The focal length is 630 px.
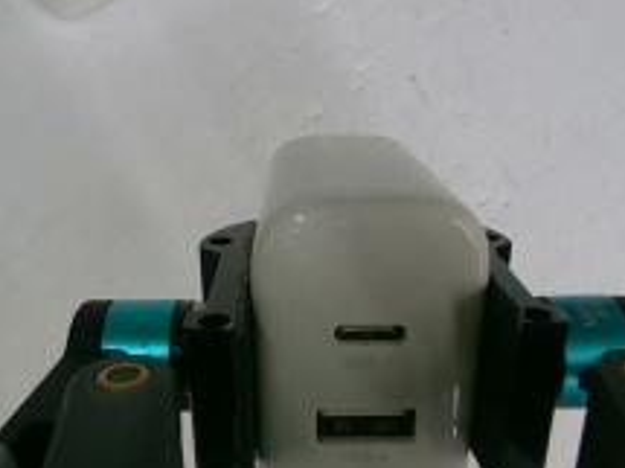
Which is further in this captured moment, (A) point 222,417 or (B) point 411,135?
(B) point 411,135

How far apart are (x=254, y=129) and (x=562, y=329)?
0.597 ft

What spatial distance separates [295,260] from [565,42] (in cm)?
23.9

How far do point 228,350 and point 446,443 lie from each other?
3.8 cm

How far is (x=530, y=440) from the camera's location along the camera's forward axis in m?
0.086

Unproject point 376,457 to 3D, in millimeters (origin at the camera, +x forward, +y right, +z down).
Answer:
(93, 10, 34)

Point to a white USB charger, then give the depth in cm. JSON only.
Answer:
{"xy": [367, 338], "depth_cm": 8.9}

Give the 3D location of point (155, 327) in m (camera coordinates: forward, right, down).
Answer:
(0.087, -0.022, 0.013)

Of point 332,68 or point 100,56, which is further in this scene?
point 332,68

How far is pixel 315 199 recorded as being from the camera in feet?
0.288

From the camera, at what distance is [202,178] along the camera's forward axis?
241 mm

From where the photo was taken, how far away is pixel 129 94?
9.32 inches

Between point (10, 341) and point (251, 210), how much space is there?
100 mm

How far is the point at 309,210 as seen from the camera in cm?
8.6

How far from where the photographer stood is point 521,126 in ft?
0.896

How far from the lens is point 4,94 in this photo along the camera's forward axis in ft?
0.743

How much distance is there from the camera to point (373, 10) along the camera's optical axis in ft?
0.859

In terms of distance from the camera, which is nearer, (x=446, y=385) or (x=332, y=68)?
(x=446, y=385)
